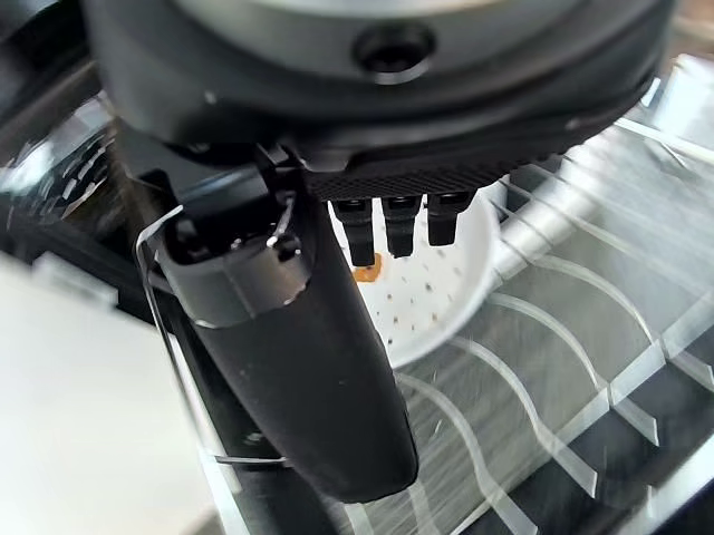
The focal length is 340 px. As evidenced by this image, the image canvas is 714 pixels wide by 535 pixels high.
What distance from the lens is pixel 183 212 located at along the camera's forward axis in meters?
0.05

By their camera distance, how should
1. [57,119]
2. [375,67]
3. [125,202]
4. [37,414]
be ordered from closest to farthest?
[375,67] < [57,119] < [125,202] < [37,414]

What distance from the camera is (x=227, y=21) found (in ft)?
0.13

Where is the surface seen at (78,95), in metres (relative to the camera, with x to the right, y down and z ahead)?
(-0.147, -0.096, 0.174)

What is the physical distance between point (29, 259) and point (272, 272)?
0.812 ft

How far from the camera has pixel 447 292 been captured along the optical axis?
0.29 metres

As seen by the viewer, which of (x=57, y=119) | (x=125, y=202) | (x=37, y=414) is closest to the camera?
(x=57, y=119)

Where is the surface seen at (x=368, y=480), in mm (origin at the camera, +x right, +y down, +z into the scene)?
(3, 55, 92)

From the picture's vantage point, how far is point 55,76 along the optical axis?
6.45 inches

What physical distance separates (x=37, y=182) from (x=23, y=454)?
27.4 cm

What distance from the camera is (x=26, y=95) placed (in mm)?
162

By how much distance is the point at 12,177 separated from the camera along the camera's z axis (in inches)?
7.07

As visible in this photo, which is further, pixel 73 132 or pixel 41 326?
pixel 41 326

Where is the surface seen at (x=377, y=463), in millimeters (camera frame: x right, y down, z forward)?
(5, 49, 89)

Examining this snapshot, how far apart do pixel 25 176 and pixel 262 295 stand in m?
0.22

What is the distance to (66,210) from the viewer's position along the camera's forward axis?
205 mm

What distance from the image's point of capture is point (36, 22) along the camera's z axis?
14.8 cm

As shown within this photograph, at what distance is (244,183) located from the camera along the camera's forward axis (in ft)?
0.17

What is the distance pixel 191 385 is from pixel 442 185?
227mm

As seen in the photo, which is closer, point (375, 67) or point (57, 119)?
point (375, 67)

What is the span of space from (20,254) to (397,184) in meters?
0.26

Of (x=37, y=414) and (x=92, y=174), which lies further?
(x=37, y=414)

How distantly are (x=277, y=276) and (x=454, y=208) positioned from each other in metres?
0.09
